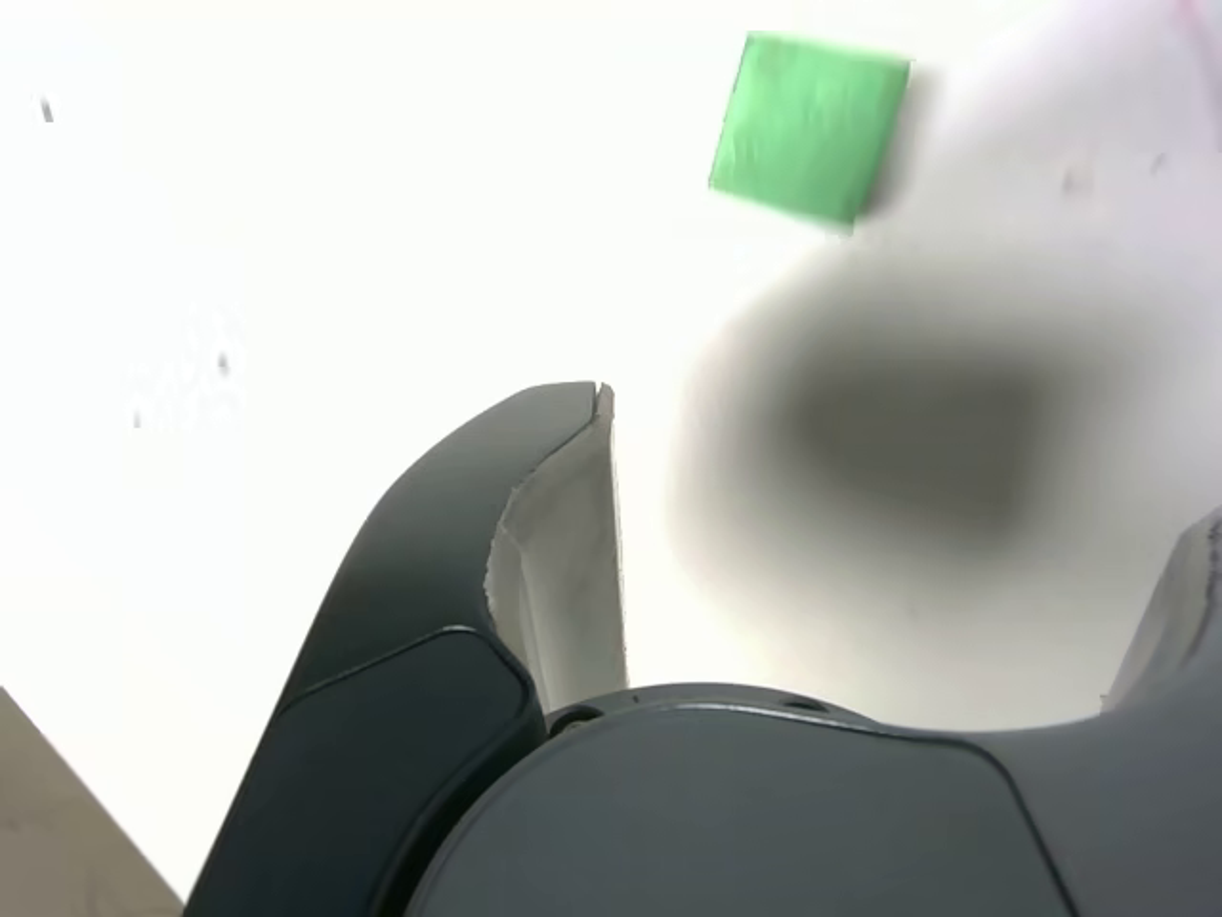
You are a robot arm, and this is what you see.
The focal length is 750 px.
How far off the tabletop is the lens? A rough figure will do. The lens's height over the tabletop is 25 centimetres.
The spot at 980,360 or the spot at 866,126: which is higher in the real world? The one that's higher is the spot at 866,126.
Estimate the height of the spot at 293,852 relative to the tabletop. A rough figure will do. Measured up from the tabletop, the spot at 293,852 is at 21 centimetres.
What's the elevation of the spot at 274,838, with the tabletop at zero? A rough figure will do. The spot at 274,838 is 21 centimetres above the tabletop.
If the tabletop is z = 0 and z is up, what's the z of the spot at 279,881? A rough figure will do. Measured up from the tabletop, the spot at 279,881 is at 21 centimetres.
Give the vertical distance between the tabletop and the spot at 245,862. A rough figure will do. Relative to the tabletop, the height of the spot at 245,862 is 21 centimetres.
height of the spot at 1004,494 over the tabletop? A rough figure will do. The spot at 1004,494 is 0 centimetres above the tabletop.
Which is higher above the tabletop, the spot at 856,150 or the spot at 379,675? The one that's higher is the spot at 379,675.
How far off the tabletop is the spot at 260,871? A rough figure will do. Relative to the tabletop, the height of the spot at 260,871 is 21 centimetres.
